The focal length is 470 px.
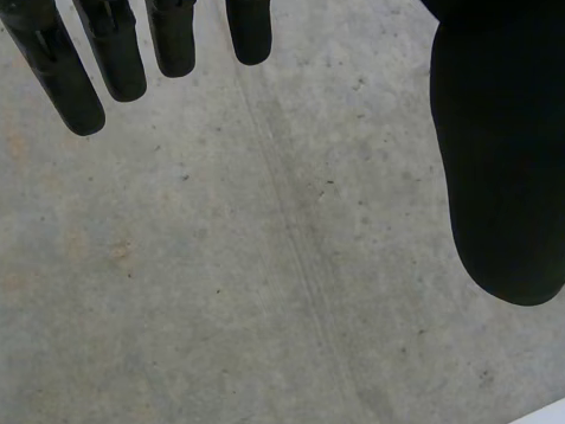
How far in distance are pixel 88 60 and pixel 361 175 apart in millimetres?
446

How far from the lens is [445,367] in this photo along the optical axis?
697 millimetres

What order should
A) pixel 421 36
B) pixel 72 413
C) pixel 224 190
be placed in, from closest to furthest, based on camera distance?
pixel 72 413 < pixel 224 190 < pixel 421 36

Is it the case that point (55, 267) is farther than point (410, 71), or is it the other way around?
point (410, 71)

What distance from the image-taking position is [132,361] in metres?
0.599

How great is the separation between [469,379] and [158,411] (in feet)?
1.496

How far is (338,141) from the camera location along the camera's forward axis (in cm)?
74.1

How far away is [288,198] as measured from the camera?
2.300ft

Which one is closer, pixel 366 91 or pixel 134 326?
pixel 134 326

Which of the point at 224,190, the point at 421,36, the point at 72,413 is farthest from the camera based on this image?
the point at 421,36

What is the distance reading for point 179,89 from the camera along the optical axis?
27.55 inches

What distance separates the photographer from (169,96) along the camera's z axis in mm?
694

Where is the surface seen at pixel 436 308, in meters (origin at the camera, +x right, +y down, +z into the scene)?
(0.234, 0.147, 0.715)

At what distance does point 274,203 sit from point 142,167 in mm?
198

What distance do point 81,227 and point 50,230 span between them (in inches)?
1.57

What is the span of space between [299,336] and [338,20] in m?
0.521

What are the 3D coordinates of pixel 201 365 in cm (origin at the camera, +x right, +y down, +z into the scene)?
(-10.9, 20.7, 61.8)

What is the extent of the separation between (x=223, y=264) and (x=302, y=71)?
0.337 m

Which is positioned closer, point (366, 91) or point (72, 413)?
point (72, 413)

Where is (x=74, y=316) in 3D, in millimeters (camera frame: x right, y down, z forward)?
(-275, 138, 595)

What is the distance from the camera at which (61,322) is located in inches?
23.21

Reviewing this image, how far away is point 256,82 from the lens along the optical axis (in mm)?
732

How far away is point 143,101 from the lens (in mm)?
683
